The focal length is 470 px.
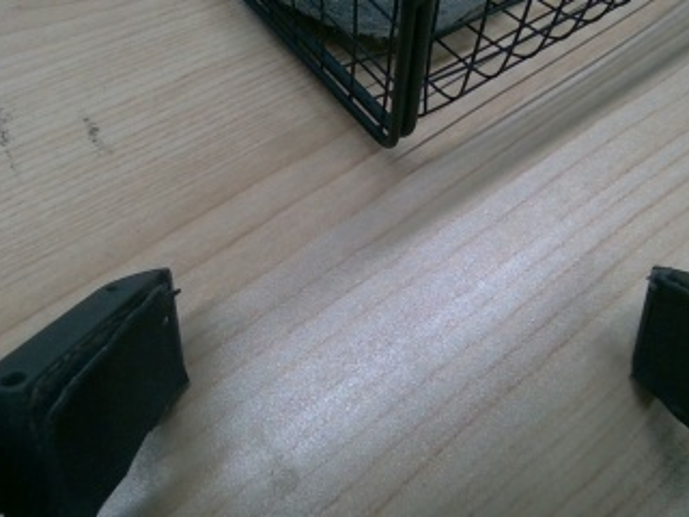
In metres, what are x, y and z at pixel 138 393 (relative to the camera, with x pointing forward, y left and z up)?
(0.074, 0.032, -0.021)

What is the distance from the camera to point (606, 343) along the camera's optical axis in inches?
3.85

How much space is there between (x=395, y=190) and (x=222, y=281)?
47 mm

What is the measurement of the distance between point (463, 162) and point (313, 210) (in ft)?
0.134

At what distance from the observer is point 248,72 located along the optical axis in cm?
13.7

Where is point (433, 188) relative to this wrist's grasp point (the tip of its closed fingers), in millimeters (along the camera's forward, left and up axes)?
(4, -10, 25)

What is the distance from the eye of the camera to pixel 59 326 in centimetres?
6.6

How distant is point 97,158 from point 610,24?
6.13 inches

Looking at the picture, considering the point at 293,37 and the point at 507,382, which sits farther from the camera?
the point at 293,37

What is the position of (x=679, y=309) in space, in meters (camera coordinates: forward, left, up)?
(0.073, -0.054, -0.008)

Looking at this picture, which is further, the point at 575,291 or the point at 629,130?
the point at 629,130

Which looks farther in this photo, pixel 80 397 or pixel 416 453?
pixel 416 453

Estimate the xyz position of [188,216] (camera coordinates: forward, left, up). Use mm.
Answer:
(116, 38, 10)

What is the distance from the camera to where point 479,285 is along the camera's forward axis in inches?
4.12

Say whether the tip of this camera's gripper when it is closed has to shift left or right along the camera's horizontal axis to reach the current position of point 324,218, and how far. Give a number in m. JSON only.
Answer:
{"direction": "left", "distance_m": 0.018}

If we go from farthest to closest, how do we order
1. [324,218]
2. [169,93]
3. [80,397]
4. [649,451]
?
1. [169,93]
2. [324,218]
3. [649,451]
4. [80,397]

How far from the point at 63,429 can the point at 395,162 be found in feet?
0.300

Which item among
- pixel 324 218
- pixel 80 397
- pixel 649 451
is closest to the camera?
pixel 80 397

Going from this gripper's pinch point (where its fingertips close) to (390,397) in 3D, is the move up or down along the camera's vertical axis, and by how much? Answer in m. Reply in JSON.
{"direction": "down", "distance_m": 0.021}

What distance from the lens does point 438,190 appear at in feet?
0.383

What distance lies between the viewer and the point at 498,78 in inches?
5.25

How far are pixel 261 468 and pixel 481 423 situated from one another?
1.72 inches

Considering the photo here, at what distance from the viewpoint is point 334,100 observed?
0.131 m

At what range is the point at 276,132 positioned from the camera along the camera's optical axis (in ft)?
0.416

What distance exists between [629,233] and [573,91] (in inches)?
1.83

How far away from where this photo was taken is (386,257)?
109 millimetres

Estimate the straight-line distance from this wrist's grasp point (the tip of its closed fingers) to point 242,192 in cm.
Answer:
4.6
